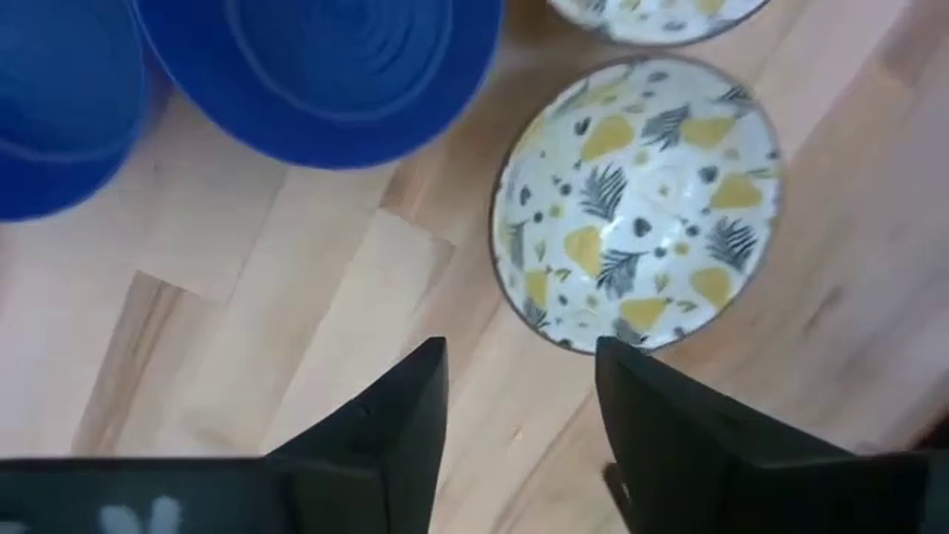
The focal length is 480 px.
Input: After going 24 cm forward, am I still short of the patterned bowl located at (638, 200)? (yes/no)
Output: no
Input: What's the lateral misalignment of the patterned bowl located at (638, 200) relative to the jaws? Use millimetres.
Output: About 68 mm to the right, I think.
